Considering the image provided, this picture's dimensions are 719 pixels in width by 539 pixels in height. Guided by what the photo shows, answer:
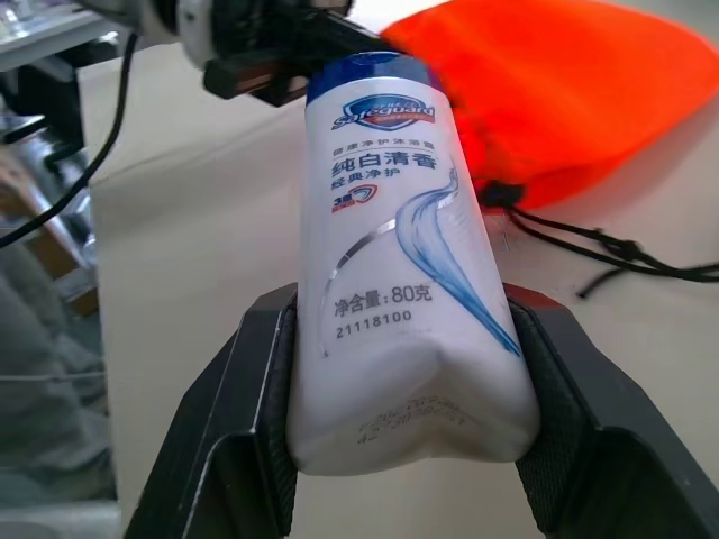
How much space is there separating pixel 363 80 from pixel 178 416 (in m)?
0.087

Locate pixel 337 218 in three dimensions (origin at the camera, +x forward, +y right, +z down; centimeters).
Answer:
(8.2, -0.3, -0.9)

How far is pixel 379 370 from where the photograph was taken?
0.202ft

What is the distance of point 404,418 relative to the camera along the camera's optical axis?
66 mm

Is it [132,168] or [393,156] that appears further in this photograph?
[132,168]

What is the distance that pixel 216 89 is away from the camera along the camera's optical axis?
0.179 metres

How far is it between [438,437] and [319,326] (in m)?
0.026

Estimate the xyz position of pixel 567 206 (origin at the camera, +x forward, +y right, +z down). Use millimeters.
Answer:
(195, 94, -28)

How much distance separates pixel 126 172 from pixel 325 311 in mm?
275

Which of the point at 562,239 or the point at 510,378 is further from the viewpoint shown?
the point at 562,239

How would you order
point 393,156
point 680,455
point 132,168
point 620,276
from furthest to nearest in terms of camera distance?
point 132,168
point 620,276
point 393,156
point 680,455

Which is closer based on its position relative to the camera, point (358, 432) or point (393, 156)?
point (358, 432)

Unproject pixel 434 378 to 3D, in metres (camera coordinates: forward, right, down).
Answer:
(0.061, 0.011, 0.015)

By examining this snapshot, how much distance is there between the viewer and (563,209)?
7.67 inches

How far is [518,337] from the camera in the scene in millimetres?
73

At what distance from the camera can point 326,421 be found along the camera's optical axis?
0.063 meters

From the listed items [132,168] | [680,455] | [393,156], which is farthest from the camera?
[132,168]

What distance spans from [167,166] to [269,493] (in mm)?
272

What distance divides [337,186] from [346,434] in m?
0.047

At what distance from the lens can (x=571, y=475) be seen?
5.9 cm

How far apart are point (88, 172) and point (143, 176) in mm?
44

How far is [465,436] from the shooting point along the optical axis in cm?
6.8

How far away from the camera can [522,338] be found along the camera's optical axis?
0.237ft
